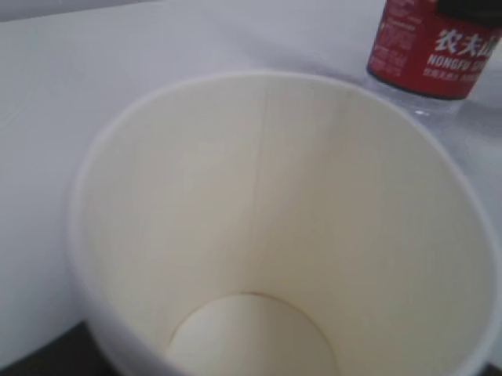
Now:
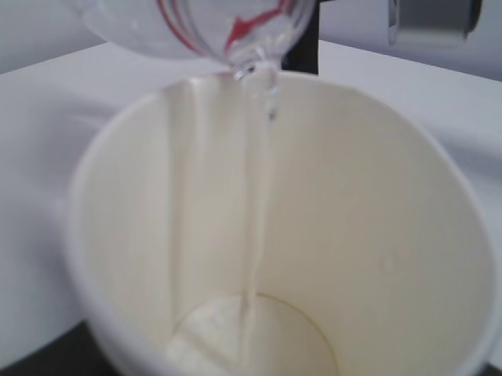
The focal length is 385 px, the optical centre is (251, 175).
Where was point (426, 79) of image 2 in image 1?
out of view
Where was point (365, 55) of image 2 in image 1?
out of view
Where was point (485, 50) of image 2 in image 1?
out of view
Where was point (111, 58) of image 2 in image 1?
out of view
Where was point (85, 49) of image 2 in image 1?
out of view
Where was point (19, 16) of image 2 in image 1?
out of view
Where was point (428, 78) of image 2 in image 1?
out of view
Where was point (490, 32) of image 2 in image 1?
out of view
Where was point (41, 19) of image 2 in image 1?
out of view
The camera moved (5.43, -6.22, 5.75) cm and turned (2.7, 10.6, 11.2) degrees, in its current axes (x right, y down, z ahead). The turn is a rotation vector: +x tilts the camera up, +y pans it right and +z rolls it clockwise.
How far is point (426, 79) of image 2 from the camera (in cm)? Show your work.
Same point in image 1: out of view, so can't triangulate
Depth by eye ≈ 49.3 cm
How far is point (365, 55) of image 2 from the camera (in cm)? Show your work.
Same point in image 1: out of view, so can't triangulate
Depth by eye ≈ 55.8 cm
